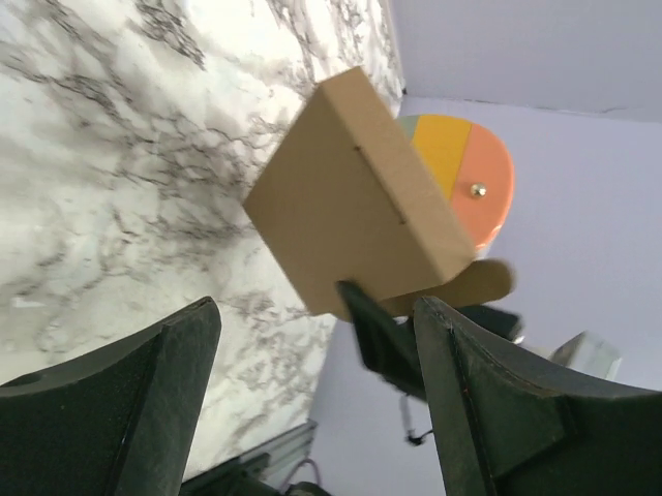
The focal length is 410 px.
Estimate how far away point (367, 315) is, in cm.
29.6
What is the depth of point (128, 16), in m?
0.25
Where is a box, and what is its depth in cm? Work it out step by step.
Location: (345, 206)
Edge pixels: (294, 122), (403, 295)
Apparent size = √((403 - 294)² + (295 - 122)²) = 204 px
Real size ≈ 12.9 cm
Depth = focal length · real size / apparent size = 410 · 12.9 / 204 = 25.9 cm
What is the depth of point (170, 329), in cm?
10.6
